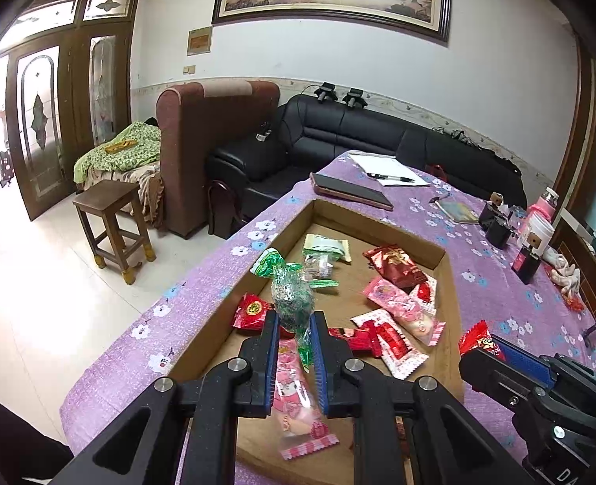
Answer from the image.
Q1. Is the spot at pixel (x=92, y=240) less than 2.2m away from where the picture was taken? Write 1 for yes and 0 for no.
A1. 1

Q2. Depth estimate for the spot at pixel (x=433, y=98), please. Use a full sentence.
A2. The camera's distance to the spot at pixel (x=433, y=98) comes out to 1.27m.

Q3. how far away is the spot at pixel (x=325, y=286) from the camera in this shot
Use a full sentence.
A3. Seen from the camera, the spot at pixel (x=325, y=286) lies at a depth of 0.25m.

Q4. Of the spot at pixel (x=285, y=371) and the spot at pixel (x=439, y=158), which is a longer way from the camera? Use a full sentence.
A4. Ranking the spot at pixel (x=285, y=371) and the spot at pixel (x=439, y=158) by depth, the farther comes out as the spot at pixel (x=439, y=158).

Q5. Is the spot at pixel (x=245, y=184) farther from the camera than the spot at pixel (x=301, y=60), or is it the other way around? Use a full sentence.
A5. Of the spot at pixel (x=245, y=184) and the spot at pixel (x=301, y=60), the one with the larger depth is the spot at pixel (x=301, y=60).

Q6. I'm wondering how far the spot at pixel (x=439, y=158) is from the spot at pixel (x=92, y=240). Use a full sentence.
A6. The distance from the spot at pixel (x=92, y=240) to the spot at pixel (x=439, y=158) is 2.13m.

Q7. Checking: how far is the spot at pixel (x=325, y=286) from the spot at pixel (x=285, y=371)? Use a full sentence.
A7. The Euclidean distance from the spot at pixel (x=325, y=286) to the spot at pixel (x=285, y=371) measures 0.11m.

